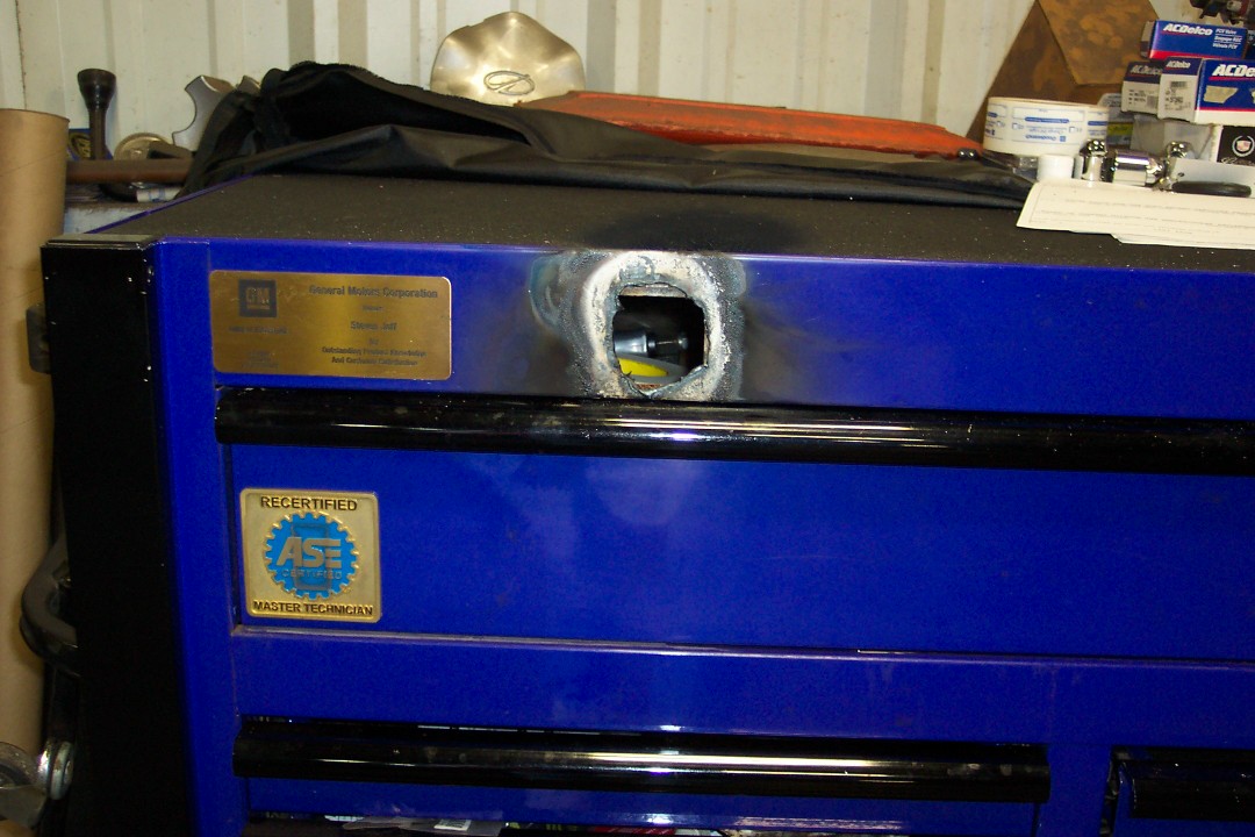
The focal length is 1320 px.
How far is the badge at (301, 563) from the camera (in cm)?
59.3
